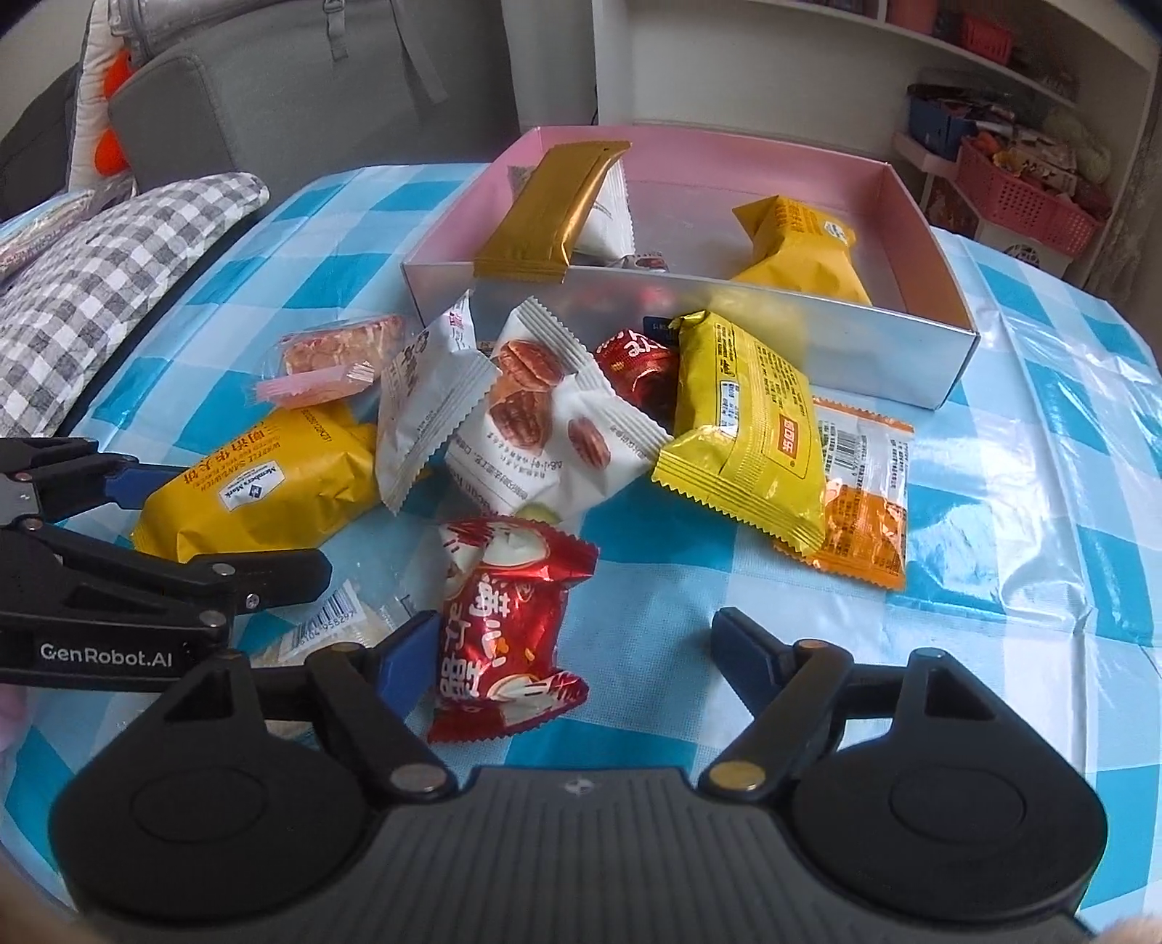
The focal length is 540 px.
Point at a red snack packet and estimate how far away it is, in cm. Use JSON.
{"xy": [509, 632], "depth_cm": 12.8}
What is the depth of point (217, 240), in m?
0.340
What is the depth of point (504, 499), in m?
0.158
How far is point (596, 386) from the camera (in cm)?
16.1
